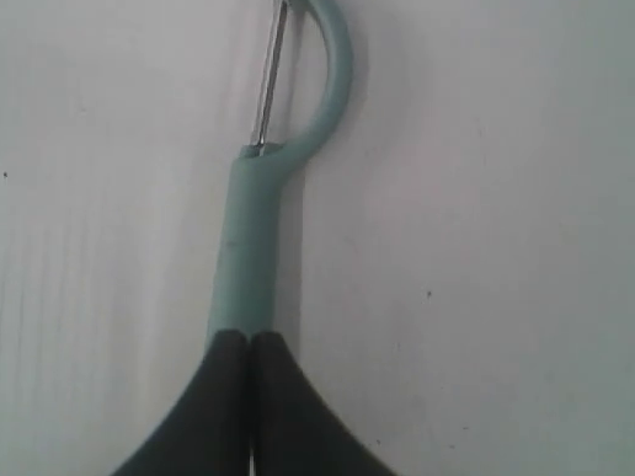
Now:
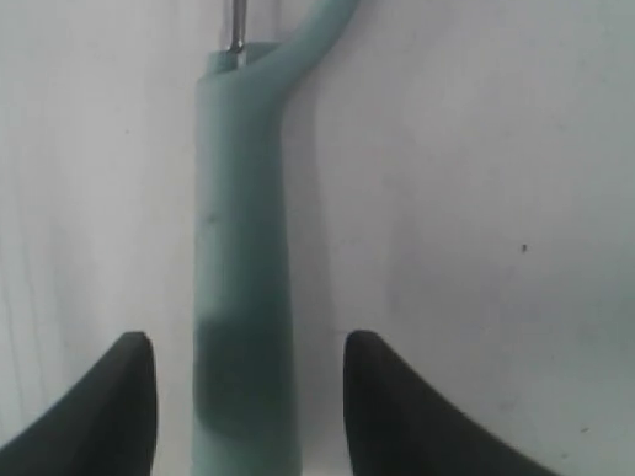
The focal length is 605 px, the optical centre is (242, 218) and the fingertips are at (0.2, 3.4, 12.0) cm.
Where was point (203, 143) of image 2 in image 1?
[232, 199]
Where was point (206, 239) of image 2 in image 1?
[226, 256]
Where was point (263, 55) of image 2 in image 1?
[275, 150]
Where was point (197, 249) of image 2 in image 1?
[218, 268]
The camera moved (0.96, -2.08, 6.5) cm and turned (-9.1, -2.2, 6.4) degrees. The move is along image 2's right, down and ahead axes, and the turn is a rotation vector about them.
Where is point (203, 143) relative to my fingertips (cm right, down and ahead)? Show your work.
Same point in image 1: (232, 199)
Lens distortion: small
Without the rotation = (232, 199) rotated by (9.1, 2.2, -6.4) degrees = (248, 102)
Shift in x = 248 - 203 = 45 px
Pixels from centre = 248 - 242 = 6 px
Depth = (focal length * move right - pixels from centre * move ahead) / shift = (605 * 0.96 - 6 * 6.5) / 45 = (580.8 - 39) / 45 = 541.8 / 45 = 12.0 cm
Right of the camera = (x - centre x) * depth / focal length = (203 - 242) * 12.0 / 605 = -0.8 cm
Down from the camera = (y - centre y) * depth / focal length = (143 - 218) * 12.0 / 605 = -1.5 cm
From the fingertips = (right, down, depth) - fingertips = (-0.8, -1.5, 12.0) - (0.2, 3.4, 12.0) = (-1.0, -4.9, 0.0) cm
Would closing now pinch that exact spot? no
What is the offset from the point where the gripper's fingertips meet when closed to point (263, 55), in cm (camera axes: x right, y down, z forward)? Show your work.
Same point in image 1: (275, 150)
Lens distortion: small
Without the rotation = (275, 150) rotated by (9.1, 2.2, -6.4) degrees = (286, 45)
Shift in x = 286 - 263 = 23 px
Pixels from centre = 286 - 242 = 44 px
Depth = (focal length * move right - pixels from centre * move ahead) / shift = (605 * 0.96 - 44 * 6.5) / 23 = (580.8 - 286) / 23 = 294.8 / 23 = 12.8 cm
Right of the camera = (x - centre x) * depth / focal length = (263 - 242) * 12.8 / 605 = 0.4 cm
Down from the camera = (y - centre y) * depth / focal length = (55 - 218) * 12.8 / 605 = -3.4 cm
From the fingertips = (right, down, depth) - fingertips = (0.4, -3.4, 12.8) - (0.2, 3.4, 12.0) = (0.2, -6.8, 0.8) cm
Would closing now pinch that exact spot? no
